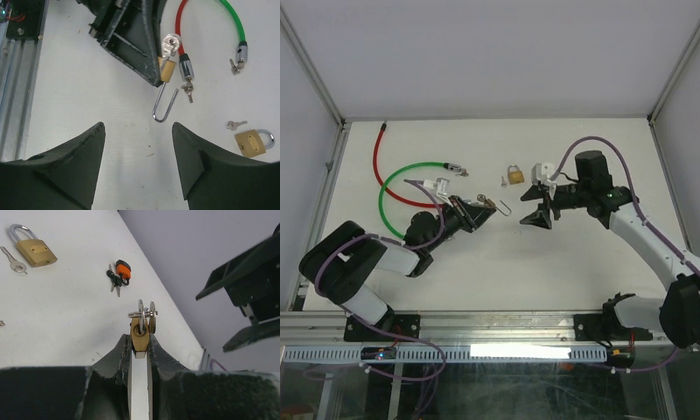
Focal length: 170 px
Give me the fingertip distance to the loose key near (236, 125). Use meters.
about 0.282m
